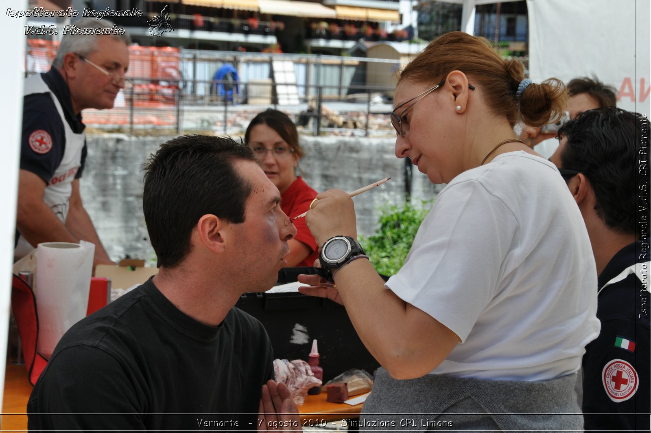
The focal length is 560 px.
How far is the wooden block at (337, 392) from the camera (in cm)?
218.0
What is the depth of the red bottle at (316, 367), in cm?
223.2
